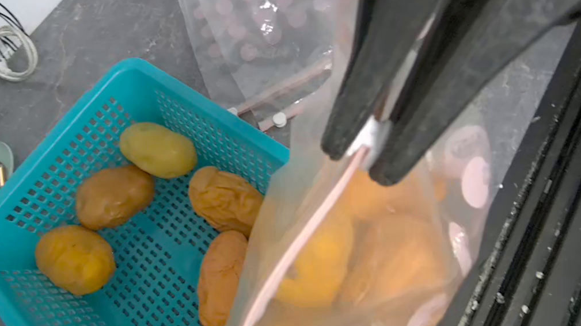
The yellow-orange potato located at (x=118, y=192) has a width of 3.3in.
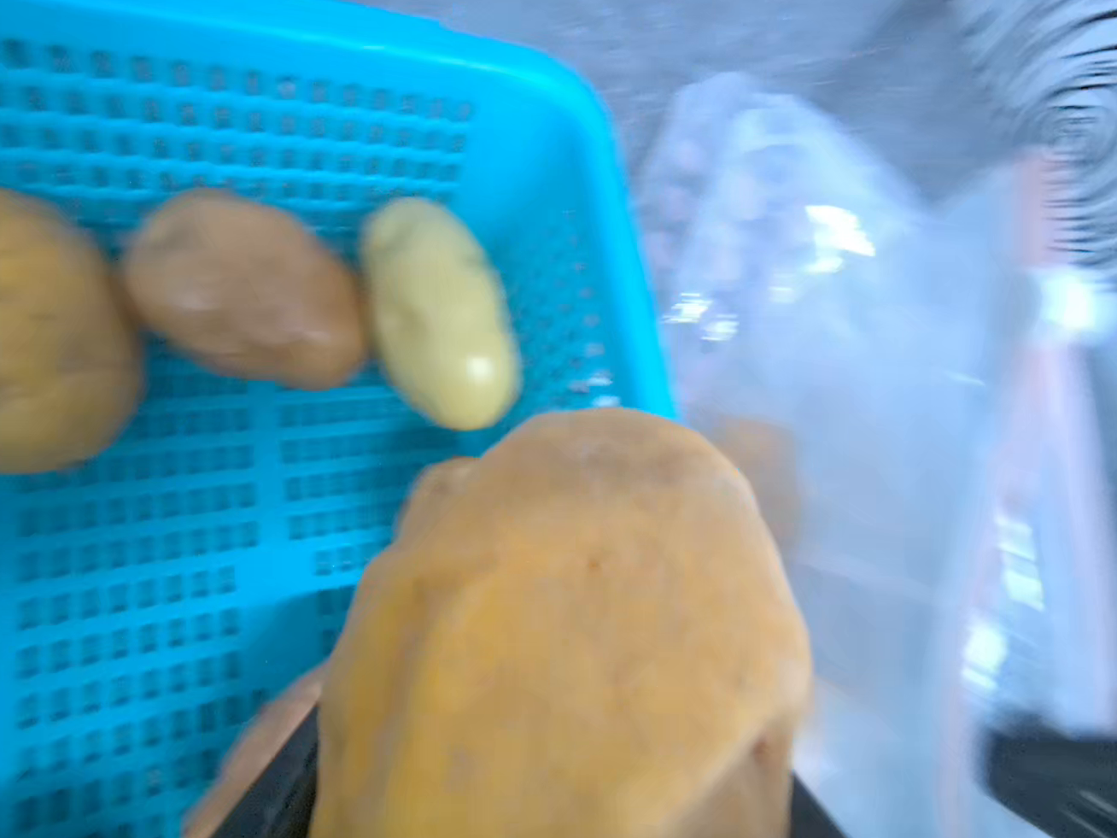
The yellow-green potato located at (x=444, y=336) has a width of 2.1in.
